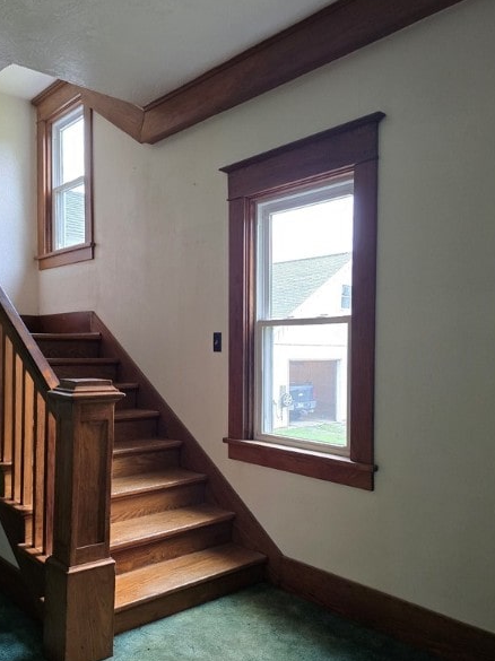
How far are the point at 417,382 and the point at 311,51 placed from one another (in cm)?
153

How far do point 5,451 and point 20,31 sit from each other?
1.92 metres

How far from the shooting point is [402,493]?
225 cm

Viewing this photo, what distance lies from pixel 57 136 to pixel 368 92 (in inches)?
125

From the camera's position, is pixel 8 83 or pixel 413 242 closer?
pixel 413 242

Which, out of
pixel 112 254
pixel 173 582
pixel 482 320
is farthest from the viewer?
pixel 112 254

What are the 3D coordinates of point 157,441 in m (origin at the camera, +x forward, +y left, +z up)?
(3.34, 0.54, -0.67)

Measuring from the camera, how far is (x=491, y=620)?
196cm

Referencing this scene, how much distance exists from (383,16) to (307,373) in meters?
1.53

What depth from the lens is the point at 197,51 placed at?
283 cm

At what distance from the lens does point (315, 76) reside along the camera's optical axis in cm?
265

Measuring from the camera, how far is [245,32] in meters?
2.67

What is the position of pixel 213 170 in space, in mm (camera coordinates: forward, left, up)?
(3178, 192, 883)

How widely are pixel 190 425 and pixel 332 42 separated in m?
2.08

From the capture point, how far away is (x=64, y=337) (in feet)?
12.6

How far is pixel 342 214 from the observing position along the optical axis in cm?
263

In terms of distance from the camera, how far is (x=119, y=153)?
390 centimetres

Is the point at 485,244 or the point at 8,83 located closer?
the point at 485,244

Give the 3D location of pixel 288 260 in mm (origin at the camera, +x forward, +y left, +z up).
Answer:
(2856, -206, 348)

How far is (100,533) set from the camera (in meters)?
2.07

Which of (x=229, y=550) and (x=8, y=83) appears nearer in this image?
(x=229, y=550)

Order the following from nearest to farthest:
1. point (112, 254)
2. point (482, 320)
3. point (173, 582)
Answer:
point (482, 320) → point (173, 582) → point (112, 254)

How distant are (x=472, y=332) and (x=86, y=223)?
3021 millimetres
